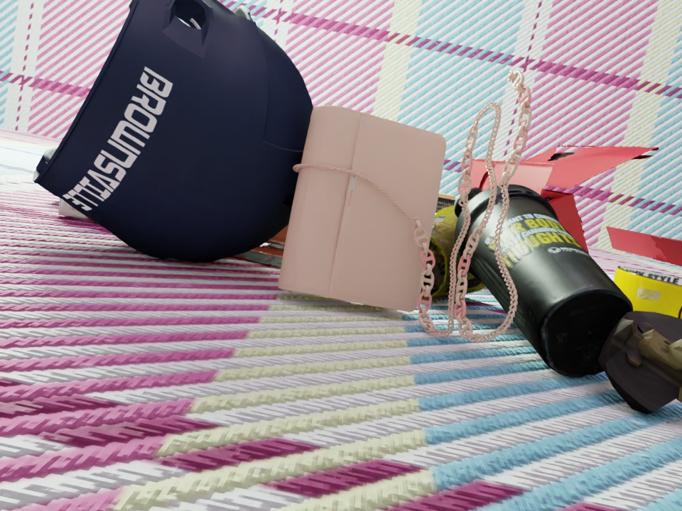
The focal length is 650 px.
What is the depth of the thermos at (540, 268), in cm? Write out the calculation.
Opposite edges: (470, 190), (602, 349)
Actual size across the line of sight ≈ 17.2 cm
Apparent size = √((602 - 470)² + (349 - 190)²) = 207 px
Depth = focal length × actual size / apparent size = 650 × 17.2 / 207 = 54.0 cm
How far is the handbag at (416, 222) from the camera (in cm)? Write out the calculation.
Opposite edges: (508, 75), (506, 330)
Actual size across the line of sight ≈ 19.3 cm
Apparent size = √((508 - 506)² + (330 - 75)²) = 255 px
Depth = focal length × actual size / apparent size = 650 × 19.3 / 255 = 49.2 cm
